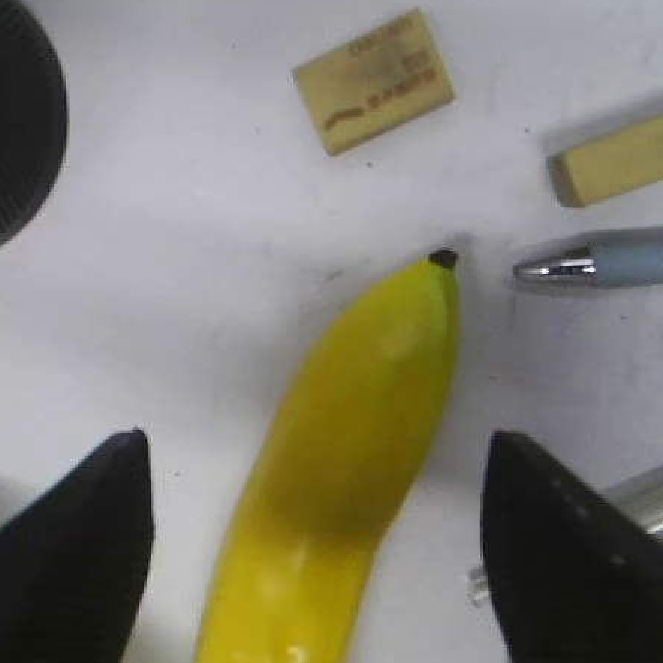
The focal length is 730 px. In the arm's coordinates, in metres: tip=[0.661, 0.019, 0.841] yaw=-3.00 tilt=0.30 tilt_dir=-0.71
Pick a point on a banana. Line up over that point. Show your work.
Banana: pixel (364, 403)
Where the gripper would land: (351, 420)
Offset right in the image ~ 0.003 m
Offset up in the image ~ 0.005 m
Image right, in the arm's axes = (cos(yaw), sin(yaw)) = (cos(-3.00), sin(-3.00)) = (-0.990, -0.141)
Image up, in the arm's axes = (-sin(yaw), cos(yaw)) = (0.141, -0.990)
Move = offset right * image right + offset up * image up = 0.003 * (-0.990, -0.141) + 0.005 * (0.141, -0.990) = (-0.002, -0.005) m
New position = tip + move = (0.661, 0.019) + (-0.002, -0.005) = (0.659, 0.014) m
Distance to move = sqrt((-0.002)**2 + (-0.005)**2) = 0.005 m
Lined up before moving (within 0.02 m)? 0.005 < 0.02, so yes
